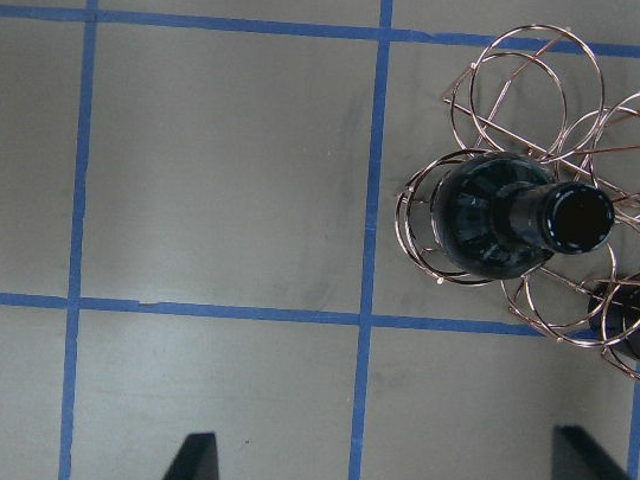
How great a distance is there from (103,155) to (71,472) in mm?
269

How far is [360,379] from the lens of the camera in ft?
1.52

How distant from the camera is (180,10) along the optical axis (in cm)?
45.5

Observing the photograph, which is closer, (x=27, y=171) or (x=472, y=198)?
(x=472, y=198)

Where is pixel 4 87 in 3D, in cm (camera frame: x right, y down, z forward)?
(-26.1, -12.7, 46.3)

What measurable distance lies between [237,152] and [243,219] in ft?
0.18

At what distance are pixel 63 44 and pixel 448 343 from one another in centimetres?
40.6

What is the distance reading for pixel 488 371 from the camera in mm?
460

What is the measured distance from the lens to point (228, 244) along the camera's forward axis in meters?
0.46

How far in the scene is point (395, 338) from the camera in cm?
46.1

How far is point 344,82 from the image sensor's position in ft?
1.49

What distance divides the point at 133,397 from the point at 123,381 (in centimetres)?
1.6

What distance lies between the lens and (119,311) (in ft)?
1.53

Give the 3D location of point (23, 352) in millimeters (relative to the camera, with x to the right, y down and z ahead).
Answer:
(-249, 95, 472)

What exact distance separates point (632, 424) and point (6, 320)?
538 mm

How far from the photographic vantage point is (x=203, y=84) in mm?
457

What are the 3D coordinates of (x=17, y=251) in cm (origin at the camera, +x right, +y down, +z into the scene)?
(-25.3, 1.0, 46.9)

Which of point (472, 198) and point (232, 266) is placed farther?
point (232, 266)

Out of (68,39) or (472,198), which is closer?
(472,198)

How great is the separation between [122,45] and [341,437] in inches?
14.78

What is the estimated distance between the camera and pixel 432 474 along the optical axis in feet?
1.52
